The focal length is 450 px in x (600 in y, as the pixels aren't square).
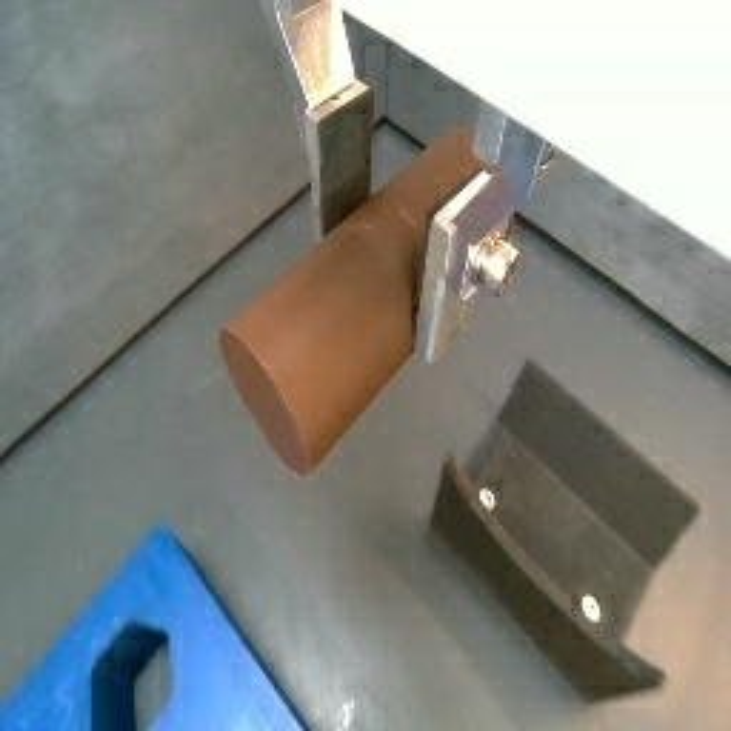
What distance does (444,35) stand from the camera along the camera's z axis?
8.2 cm

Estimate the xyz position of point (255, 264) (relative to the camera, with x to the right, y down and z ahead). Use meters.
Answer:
(-0.092, -0.071, 0.406)

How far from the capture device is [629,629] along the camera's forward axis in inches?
10.65

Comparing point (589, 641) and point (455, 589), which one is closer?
point (589, 641)

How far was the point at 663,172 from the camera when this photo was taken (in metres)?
0.064

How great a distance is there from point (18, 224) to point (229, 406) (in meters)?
0.181

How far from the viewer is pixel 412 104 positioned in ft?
1.516

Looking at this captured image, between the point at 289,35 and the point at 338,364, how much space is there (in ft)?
0.223

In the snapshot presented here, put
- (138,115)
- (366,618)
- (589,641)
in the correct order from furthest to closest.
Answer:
(138,115) > (366,618) > (589,641)

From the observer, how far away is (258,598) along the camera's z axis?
286mm

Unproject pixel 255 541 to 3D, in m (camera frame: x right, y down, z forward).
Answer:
(-0.068, 0.087, 0.301)

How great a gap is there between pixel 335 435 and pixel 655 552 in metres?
0.255

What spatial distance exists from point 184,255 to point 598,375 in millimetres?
348

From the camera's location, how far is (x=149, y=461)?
1.078ft

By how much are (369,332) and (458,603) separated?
204mm

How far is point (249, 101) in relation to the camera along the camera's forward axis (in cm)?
40.2

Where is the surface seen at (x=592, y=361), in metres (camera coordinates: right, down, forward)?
(0.187, -0.004, 0.353)

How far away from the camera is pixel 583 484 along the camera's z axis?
296 mm

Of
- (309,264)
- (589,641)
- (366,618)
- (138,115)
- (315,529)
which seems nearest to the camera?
(309,264)

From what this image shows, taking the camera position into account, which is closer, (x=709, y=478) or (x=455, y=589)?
(x=455, y=589)

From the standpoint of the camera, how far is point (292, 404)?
0.114m

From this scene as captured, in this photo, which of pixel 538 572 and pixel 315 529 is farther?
pixel 315 529
